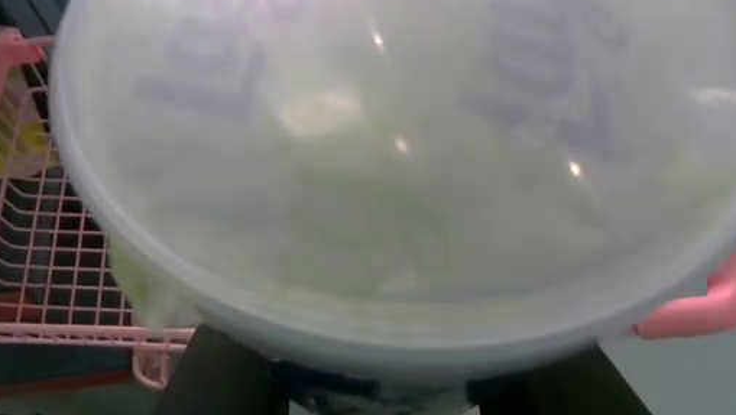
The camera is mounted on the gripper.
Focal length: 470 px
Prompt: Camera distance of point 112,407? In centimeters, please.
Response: It's roughly 97.8 centimeters from the lens.

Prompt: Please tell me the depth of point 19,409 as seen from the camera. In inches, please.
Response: Around 36.8 inches.

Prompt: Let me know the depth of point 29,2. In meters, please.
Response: 0.540 meters.

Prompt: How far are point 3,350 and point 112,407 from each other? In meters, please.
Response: It's about 0.242 meters.

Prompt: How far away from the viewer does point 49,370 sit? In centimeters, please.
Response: Roughly 88.4 centimeters from the viewpoint.

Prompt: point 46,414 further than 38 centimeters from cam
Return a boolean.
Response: true

